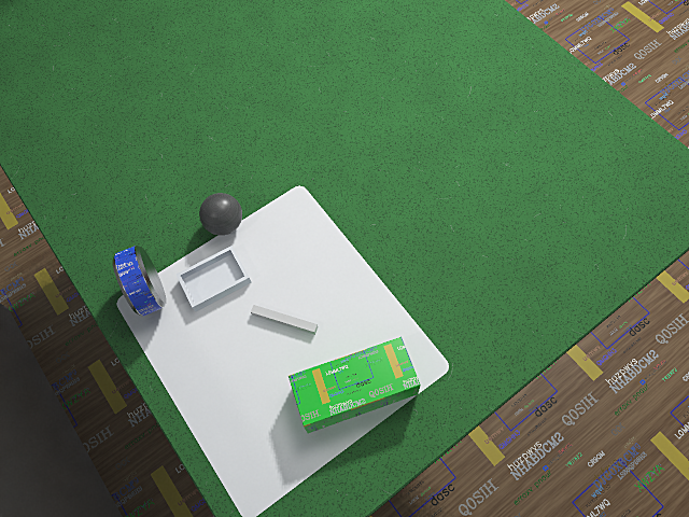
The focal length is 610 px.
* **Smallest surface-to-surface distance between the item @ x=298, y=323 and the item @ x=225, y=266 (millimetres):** 34
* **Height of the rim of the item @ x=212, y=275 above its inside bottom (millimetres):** 13
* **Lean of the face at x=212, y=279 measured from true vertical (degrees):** 90
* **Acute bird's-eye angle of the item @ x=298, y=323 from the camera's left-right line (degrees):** 19
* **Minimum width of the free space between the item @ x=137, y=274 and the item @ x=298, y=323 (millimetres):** 107
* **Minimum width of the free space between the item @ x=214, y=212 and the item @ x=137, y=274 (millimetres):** 79
